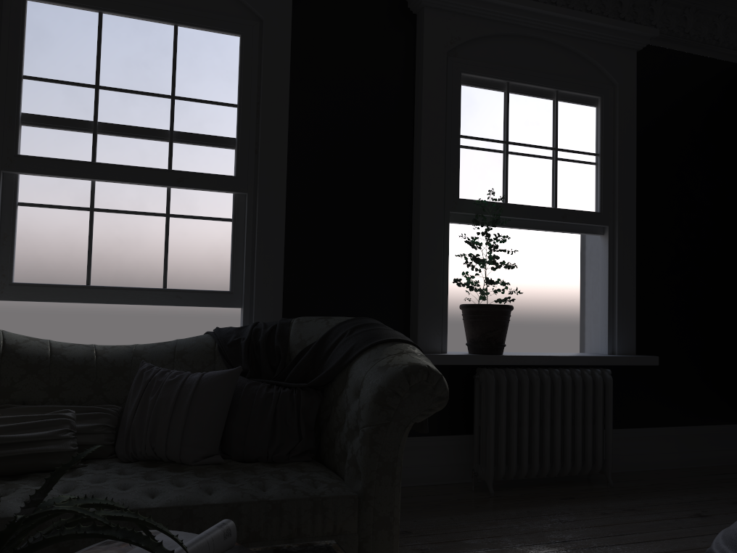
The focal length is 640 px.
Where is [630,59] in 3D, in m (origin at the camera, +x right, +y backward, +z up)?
(2.07, -5.10, 1.71)

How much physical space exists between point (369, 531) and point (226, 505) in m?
0.58

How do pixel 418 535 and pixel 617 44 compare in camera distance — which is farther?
pixel 617 44

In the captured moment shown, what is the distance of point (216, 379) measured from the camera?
119 inches

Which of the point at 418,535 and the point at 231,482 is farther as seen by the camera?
the point at 418,535

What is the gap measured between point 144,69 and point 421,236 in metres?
2.03

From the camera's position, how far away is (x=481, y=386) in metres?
4.34

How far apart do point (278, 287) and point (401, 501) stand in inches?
60.9

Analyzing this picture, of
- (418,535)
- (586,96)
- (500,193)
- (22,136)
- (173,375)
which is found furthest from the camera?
(586,96)

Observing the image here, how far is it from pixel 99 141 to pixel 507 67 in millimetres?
2859

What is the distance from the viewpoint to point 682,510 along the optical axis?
3946 mm

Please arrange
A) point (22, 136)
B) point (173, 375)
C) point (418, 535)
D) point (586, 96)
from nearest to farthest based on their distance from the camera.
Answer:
point (173, 375), point (418, 535), point (22, 136), point (586, 96)

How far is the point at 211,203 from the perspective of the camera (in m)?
4.04

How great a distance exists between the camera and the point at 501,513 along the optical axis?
378 centimetres

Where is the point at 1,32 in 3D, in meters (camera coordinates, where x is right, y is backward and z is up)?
(-2.06, -3.64, 1.37)

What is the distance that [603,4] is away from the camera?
16.9ft

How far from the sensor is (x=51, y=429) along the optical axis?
8.95 feet

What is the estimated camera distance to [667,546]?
327 centimetres

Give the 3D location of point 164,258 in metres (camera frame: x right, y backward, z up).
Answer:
(-1.24, -3.92, 0.11)

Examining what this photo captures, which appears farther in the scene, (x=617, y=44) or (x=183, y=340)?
(x=617, y=44)

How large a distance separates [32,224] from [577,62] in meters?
3.99

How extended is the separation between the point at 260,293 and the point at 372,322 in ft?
3.43

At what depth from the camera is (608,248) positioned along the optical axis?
496cm
